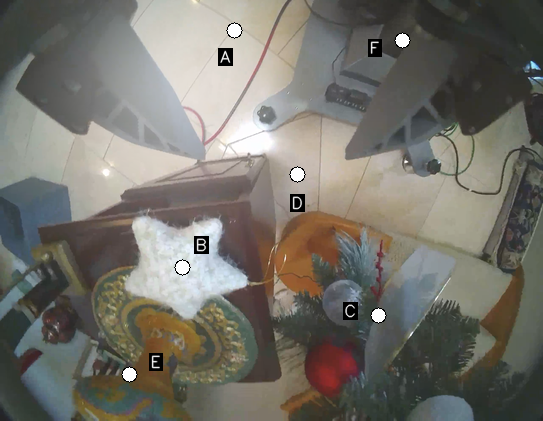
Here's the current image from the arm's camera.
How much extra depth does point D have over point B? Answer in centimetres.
Approximately 70.7 centimeters

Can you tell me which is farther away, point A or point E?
Point A

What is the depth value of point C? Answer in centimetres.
Approximately 24.0 centimeters

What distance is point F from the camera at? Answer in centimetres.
Approximately 44.8 centimeters

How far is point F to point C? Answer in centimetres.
Approximately 65.9 centimeters

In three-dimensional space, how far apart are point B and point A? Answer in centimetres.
Approximately 90.8 centimeters

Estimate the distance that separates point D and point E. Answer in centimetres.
Approximately 82.6 centimeters

